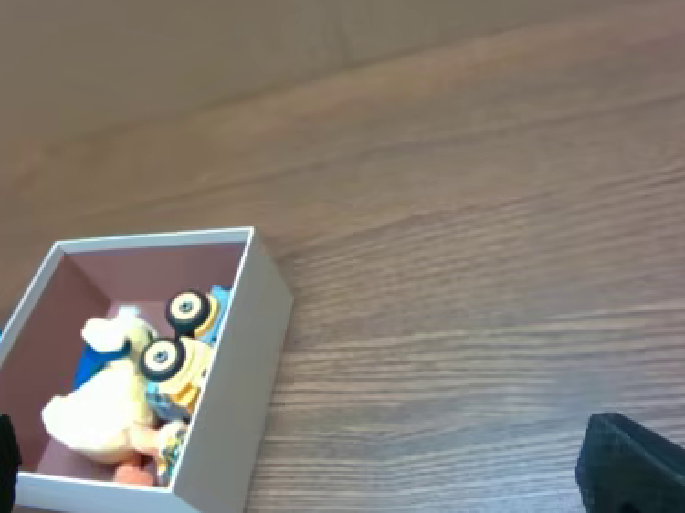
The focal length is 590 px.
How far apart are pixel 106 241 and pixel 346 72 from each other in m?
0.361

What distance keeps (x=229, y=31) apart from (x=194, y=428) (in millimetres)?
474

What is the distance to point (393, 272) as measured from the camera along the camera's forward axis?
487 mm

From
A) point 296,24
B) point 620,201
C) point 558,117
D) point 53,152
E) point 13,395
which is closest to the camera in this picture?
point 13,395

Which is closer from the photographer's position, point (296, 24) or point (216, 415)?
point (216, 415)

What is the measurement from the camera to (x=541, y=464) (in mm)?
367

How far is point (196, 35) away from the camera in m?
0.655

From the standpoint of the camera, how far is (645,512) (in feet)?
0.271

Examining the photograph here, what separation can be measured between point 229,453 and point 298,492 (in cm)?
5.5

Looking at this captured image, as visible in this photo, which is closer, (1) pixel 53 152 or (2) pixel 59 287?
(2) pixel 59 287

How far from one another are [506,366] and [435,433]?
6.7cm

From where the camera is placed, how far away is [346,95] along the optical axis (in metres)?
0.661

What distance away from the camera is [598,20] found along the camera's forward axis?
62.1cm

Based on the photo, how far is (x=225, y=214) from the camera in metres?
0.589

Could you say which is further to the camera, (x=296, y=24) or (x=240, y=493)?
(x=296, y=24)

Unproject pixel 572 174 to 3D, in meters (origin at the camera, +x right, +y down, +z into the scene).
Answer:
(0.188, -0.068, 0.502)

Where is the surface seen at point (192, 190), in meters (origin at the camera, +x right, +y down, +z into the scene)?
(-0.163, -0.072, 0.632)

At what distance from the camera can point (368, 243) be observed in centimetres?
51.4

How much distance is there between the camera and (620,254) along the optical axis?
441 mm

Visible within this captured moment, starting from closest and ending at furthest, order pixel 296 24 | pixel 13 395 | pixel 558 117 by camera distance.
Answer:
pixel 13 395, pixel 558 117, pixel 296 24

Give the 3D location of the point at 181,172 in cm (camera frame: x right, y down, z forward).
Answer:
(-18.3, -9.5, 65.7)

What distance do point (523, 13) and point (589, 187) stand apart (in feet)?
0.827

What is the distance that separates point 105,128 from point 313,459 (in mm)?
552
